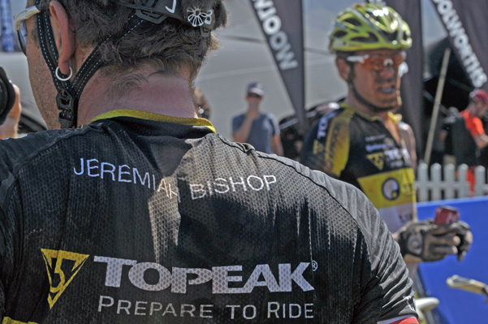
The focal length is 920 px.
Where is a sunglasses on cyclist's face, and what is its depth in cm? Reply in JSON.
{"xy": [378, 60], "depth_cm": 209.5}
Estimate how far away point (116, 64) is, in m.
1.009
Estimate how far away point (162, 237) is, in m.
0.953
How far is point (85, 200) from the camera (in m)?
0.938
